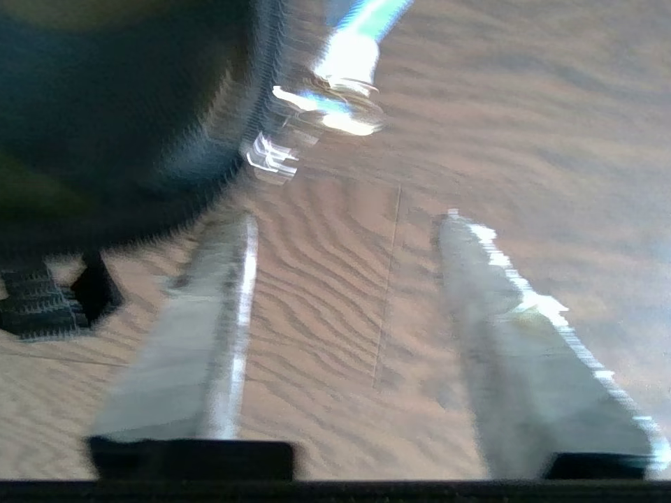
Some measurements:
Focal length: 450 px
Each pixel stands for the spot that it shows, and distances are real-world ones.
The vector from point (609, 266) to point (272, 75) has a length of 8.4 inches.
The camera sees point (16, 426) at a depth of 11.1 inches.
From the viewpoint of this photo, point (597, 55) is 9.2 inches away.
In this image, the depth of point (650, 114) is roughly 9.5 inches.
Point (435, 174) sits 9.7 inches from the camera.
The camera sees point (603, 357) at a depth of 10.9 inches.
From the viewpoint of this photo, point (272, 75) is 9.1 inches away.
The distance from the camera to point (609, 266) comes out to 10.3 inches.
